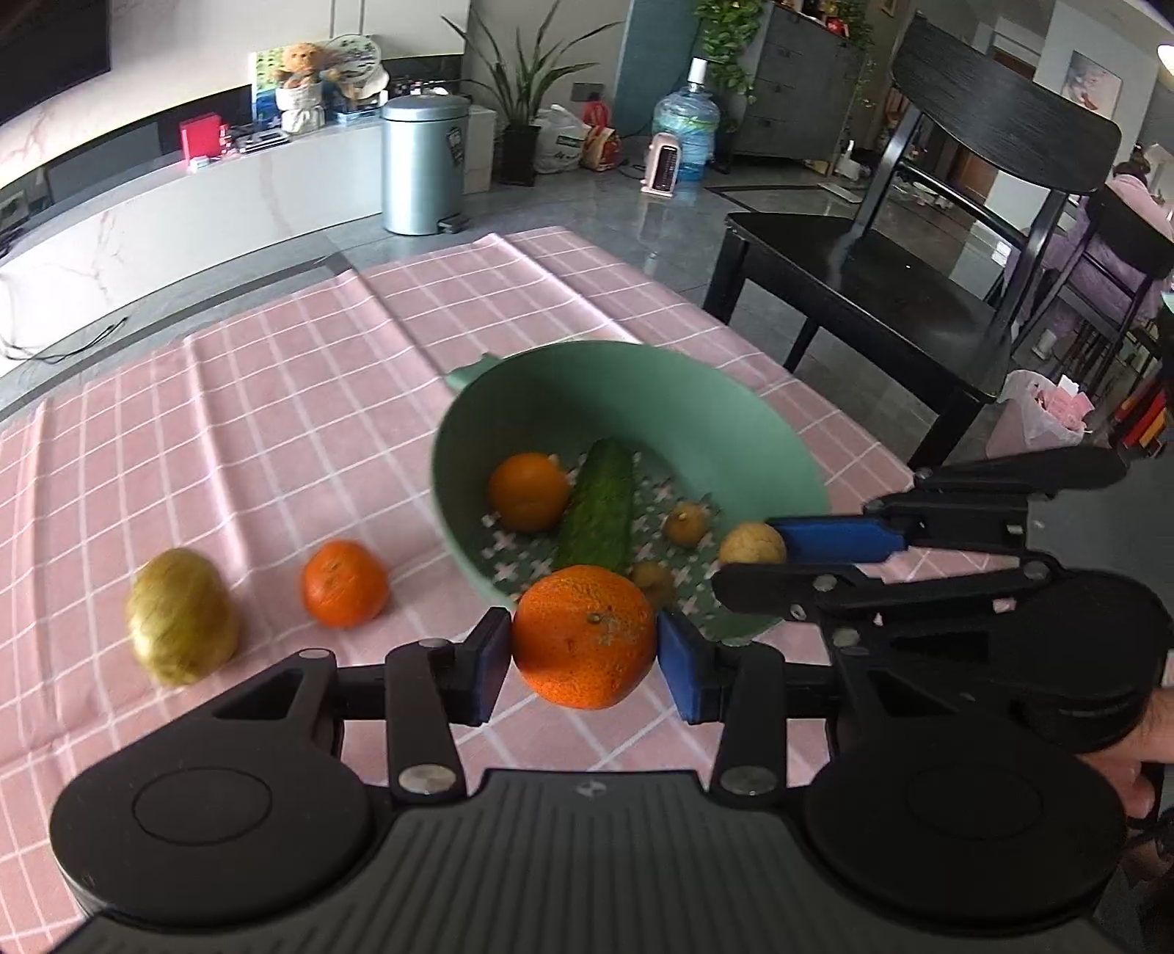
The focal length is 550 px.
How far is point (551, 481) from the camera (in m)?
0.300
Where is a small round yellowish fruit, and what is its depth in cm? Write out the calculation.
Pixel: (751, 545)
Opposite edges: (720, 544), (783, 541)
Apparent size = √((783 − 720)² + (544 − 541)²) = 63 px
Physical size ≈ 2.3 cm
Depth = focal length × physical size ÷ apparent size = 550 × 2.3 ÷ 63 = 20.1 cm
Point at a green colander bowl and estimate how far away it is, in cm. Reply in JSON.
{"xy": [734, 434], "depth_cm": 32.4}
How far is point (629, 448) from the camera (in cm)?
36.0
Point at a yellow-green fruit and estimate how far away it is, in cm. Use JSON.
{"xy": [181, 616], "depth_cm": 19.3}
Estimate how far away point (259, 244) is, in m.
1.284
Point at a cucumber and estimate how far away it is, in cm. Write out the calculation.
Pixel: (599, 505)
Opposite edges: (569, 503), (633, 509)
Apparent size = √((633 − 569)² + (509 − 503)²) = 64 px
Physical size ≈ 3.5 cm
Depth = focal length × physical size ÷ apparent size = 550 × 3.5 ÷ 64 = 30.1 cm
